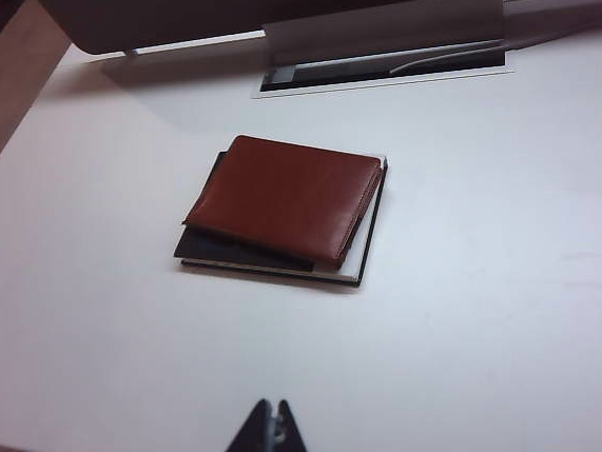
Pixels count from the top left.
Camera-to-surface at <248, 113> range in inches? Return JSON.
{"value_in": 30.0}

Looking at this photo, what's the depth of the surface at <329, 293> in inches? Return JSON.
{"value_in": 21.5}

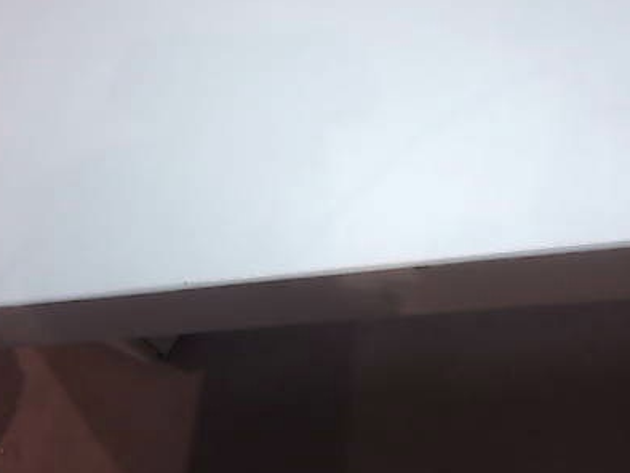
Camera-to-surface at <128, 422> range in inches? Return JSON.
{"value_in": 40.8}

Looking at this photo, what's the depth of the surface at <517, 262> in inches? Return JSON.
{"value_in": 6.6}

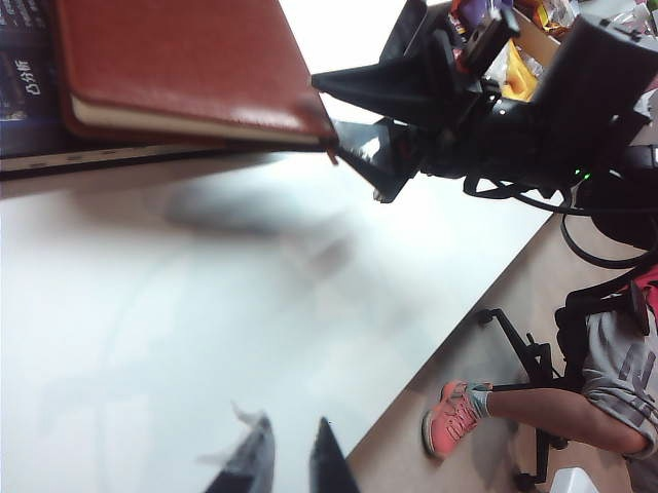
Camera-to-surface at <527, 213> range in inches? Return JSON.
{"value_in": 28.0}

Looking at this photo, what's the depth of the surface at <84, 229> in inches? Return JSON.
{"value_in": 10.0}

